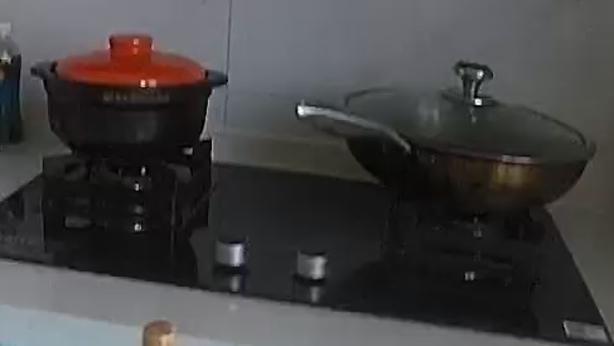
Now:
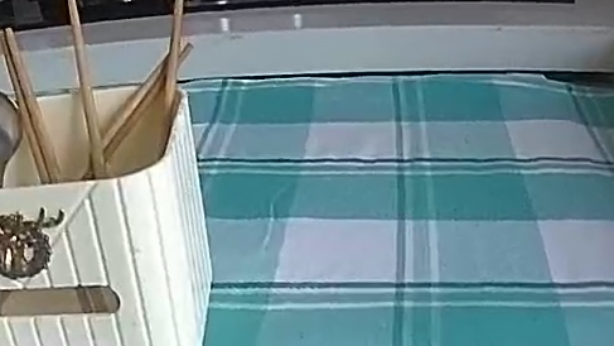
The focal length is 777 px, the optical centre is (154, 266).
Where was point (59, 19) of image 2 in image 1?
[58, 256]
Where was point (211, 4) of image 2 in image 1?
[222, 284]
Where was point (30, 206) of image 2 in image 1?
out of view
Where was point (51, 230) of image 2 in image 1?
out of view
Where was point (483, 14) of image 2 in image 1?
out of view
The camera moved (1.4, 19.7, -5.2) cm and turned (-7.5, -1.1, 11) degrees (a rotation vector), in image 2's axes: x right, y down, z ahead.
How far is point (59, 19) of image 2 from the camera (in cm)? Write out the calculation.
Same point in image 1: (58, 256)
Lens distortion: too large to triangulate
Depth by eye ≈ 91.0 cm
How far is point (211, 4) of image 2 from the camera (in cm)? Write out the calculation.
Same point in image 1: (222, 284)
Lens distortion: too large to triangulate
Depth by eye ≈ 85.4 cm
